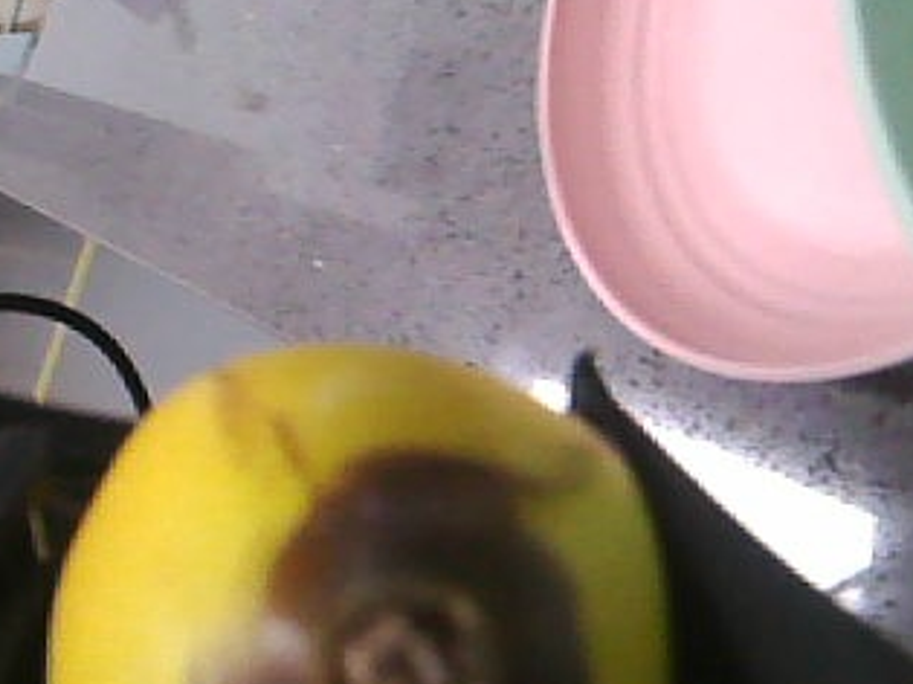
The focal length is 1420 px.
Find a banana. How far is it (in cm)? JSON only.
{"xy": [360, 627], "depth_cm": 6.7}
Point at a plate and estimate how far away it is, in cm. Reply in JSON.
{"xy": [726, 215], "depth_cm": 32.3}
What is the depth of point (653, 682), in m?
0.076
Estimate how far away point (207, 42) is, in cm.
72.4
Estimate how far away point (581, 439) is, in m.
0.085
